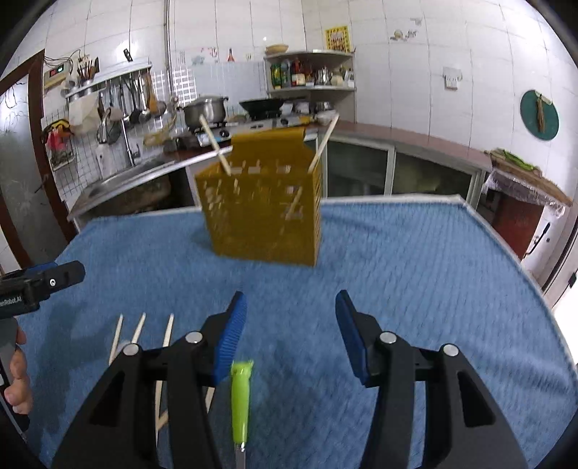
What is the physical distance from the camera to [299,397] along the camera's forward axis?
0.16 m

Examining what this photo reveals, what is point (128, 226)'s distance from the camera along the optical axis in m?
0.44

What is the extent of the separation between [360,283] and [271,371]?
0.493 feet

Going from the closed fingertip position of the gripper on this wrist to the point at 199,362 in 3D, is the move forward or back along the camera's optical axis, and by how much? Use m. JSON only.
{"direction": "back", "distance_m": 0.064}

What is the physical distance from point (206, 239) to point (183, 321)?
170 millimetres

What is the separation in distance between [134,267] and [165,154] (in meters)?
1.12

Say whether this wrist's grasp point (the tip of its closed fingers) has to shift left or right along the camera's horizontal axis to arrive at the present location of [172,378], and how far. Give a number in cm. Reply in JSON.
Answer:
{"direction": "left", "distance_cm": 3.8}

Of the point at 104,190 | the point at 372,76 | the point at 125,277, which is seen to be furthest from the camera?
the point at 372,76

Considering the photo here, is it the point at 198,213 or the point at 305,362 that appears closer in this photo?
the point at 305,362

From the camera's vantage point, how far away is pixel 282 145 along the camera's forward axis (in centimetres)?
28.5

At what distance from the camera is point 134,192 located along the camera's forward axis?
833 mm

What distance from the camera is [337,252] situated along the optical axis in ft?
1.03

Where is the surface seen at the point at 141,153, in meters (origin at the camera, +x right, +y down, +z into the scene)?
(-0.950, -0.541, 1.126)

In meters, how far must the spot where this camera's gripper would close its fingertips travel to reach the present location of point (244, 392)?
0.11

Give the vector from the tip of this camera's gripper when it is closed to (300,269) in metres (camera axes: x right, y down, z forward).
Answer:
(0.014, 0.006, 0.163)

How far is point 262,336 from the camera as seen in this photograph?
0.21m

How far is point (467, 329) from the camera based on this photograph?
0.576 ft

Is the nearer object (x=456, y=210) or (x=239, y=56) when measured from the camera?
(x=456, y=210)

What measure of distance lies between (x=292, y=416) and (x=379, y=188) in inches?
52.80

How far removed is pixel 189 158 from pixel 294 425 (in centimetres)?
103.7

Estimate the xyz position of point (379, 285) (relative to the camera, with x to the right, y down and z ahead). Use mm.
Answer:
(111, 59, 256)

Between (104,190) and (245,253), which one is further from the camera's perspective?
(104,190)

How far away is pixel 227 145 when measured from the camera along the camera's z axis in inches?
40.74

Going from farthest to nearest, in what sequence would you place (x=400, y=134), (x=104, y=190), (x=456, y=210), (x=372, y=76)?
(x=372, y=76), (x=400, y=134), (x=104, y=190), (x=456, y=210)

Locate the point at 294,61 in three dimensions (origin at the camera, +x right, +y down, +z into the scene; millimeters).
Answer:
(43, -1416, 1376)

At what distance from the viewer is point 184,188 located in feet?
3.26

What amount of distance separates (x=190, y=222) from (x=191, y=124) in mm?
924
